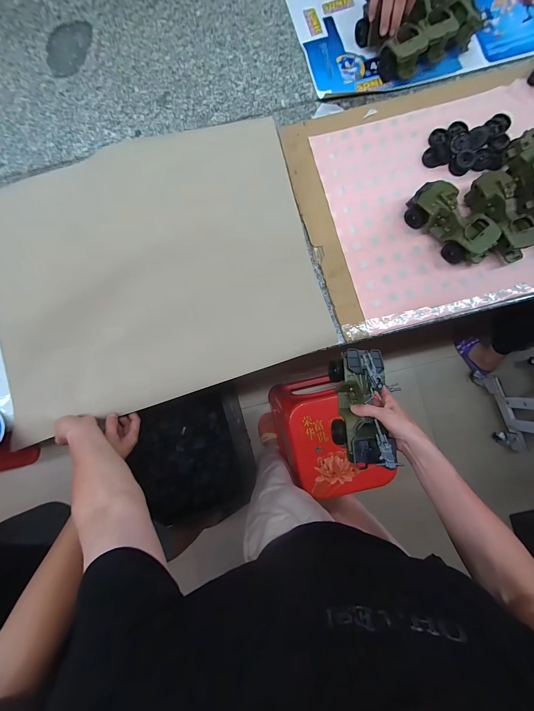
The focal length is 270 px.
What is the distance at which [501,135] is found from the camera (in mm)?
603

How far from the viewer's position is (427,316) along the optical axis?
590mm

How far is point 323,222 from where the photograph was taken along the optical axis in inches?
24.27

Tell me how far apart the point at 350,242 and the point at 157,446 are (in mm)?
931

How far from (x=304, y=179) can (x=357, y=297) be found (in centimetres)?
30.4

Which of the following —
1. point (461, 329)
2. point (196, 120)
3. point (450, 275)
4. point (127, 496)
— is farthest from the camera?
point (461, 329)

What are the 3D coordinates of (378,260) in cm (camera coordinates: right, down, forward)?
(25.2, -21.5, 60.8)

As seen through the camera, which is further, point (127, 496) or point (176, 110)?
point (176, 110)

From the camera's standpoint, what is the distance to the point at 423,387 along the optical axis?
1.27 meters

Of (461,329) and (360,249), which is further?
(461,329)

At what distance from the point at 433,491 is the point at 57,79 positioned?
121.2 cm

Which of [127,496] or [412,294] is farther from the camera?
[412,294]

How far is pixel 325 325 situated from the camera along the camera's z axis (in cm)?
60.9

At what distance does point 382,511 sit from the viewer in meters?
1.33

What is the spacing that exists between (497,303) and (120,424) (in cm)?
86.5

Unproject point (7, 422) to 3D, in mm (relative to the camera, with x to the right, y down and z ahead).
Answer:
(-565, 146, 588)

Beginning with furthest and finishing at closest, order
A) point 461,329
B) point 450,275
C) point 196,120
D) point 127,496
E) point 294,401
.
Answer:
1. point 461,329
2. point 294,401
3. point 196,120
4. point 450,275
5. point 127,496

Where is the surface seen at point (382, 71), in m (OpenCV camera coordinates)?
(0.274, -0.676, 0.643)

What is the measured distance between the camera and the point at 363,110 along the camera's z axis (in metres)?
0.64

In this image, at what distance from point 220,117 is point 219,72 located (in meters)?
0.12

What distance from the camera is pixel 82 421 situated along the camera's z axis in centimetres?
51.0

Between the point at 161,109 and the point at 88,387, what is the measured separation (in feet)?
2.25

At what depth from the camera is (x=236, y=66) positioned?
0.67 m
